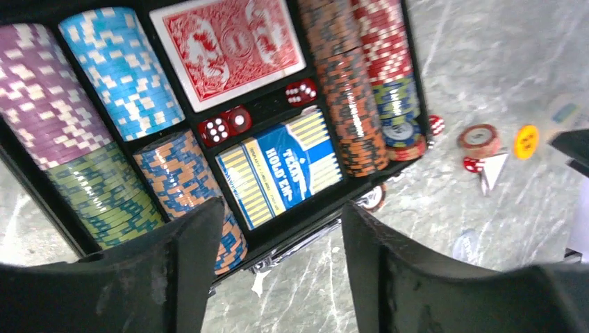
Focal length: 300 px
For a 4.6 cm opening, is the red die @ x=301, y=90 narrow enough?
yep
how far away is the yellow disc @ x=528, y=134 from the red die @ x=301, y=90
37.6 cm
